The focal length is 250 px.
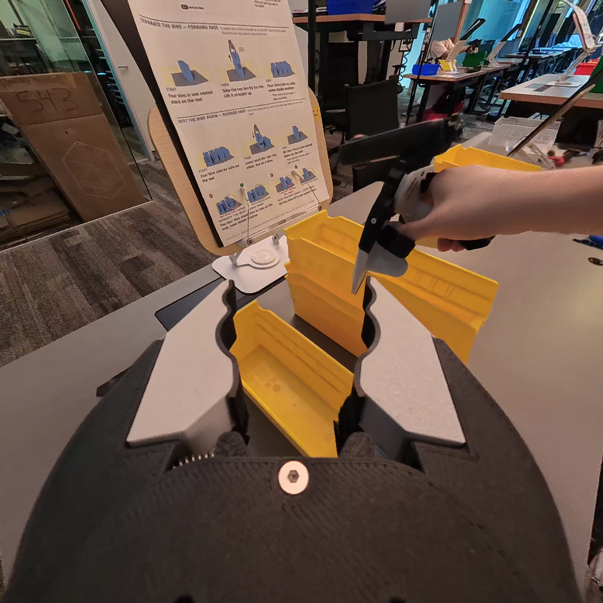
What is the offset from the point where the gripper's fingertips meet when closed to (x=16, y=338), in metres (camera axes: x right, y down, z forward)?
(-1.542, 0.214, 1.215)

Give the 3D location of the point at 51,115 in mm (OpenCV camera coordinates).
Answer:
(-1744, -1300, 1764)

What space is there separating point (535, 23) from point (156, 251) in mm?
7192

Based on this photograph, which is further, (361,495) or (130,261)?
(130,261)

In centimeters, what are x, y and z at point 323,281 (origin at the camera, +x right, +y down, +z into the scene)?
(3.5, -3.0, 39.0)

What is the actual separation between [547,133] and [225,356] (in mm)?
1949

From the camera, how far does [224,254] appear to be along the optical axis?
45.7cm

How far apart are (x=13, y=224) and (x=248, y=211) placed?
2.672 meters

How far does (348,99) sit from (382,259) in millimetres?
989

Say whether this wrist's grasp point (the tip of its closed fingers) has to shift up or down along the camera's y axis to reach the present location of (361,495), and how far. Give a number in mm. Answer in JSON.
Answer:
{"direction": "down", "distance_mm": 51}

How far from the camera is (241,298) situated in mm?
556

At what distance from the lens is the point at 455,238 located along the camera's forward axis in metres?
0.243

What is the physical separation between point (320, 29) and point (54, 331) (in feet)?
9.292

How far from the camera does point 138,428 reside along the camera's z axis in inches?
2.48

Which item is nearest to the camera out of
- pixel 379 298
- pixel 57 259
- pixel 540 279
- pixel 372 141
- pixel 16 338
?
pixel 379 298

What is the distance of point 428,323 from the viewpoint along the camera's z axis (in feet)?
0.992

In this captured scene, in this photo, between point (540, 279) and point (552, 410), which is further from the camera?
point (540, 279)

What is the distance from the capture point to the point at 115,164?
2149 millimetres

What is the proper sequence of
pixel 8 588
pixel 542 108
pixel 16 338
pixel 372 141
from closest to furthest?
pixel 8 588, pixel 372 141, pixel 16 338, pixel 542 108

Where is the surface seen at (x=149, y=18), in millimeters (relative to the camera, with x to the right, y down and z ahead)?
(-188, -349, 312)

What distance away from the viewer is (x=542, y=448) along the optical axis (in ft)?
1.151

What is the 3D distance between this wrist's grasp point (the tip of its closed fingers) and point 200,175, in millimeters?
341

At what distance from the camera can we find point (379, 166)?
1207 mm

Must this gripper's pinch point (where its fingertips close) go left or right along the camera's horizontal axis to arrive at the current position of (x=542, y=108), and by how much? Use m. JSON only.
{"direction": "right", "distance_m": 1.421}

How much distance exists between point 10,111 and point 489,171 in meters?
2.730

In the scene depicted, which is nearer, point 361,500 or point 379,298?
point 361,500

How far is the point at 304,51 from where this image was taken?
339.2cm
